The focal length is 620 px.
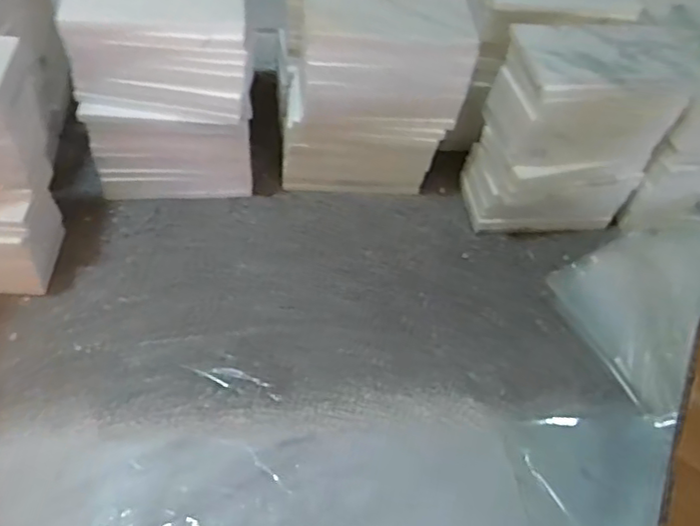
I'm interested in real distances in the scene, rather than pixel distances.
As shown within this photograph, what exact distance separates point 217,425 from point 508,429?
24.7 centimetres

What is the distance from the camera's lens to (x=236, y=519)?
0.459 m

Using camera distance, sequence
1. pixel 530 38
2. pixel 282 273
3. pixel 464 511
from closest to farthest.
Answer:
pixel 464 511 → pixel 530 38 → pixel 282 273

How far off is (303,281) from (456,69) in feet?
0.804

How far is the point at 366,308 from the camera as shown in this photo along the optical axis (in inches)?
23.75

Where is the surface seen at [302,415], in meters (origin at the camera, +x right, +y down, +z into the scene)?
(-0.041, 0.127, 0.524)

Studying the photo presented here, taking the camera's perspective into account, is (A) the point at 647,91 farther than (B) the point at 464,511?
Yes

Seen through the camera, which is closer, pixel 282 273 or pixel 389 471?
pixel 389 471

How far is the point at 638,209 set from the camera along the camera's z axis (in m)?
0.699

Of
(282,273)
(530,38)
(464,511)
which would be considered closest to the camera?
(464,511)

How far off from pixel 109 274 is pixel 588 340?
46.3 cm

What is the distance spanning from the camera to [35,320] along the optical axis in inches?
21.35

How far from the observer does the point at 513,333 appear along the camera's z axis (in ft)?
2.014

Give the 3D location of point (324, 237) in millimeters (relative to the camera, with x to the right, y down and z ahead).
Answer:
(-27, -27, 645)

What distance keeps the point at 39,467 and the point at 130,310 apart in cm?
15.3

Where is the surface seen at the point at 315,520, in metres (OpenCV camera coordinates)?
(-0.026, 0.190, 0.467)

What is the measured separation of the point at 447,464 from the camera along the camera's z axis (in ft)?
1.715

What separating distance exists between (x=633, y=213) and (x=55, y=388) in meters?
0.610

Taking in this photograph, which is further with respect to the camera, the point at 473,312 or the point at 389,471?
the point at 473,312

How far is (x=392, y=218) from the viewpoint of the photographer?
0.678 metres

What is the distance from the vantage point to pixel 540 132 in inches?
22.51

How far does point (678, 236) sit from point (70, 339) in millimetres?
633

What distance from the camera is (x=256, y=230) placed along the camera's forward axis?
2.102 ft
